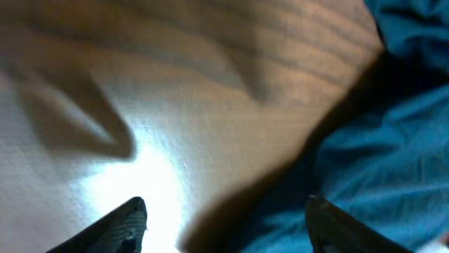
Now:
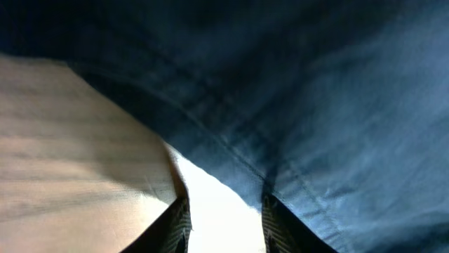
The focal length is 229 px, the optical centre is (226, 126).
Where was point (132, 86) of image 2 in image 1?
out of view
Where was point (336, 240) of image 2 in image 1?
out of view
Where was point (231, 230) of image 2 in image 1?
out of view
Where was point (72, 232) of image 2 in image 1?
out of view
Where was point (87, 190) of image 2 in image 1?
out of view
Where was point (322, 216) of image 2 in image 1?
out of view
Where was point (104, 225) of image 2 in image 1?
out of view
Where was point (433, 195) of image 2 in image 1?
out of view
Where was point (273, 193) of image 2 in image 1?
on the gripper
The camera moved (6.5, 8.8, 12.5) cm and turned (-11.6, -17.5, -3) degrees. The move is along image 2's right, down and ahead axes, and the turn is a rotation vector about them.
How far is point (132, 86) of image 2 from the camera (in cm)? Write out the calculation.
In image 1: out of view, so can't triangulate
Estimated depth ≈ 6.8 cm
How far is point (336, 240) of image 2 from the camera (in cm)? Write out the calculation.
In image 1: out of view, so can't triangulate
Estimated depth ≈ 14.0 cm
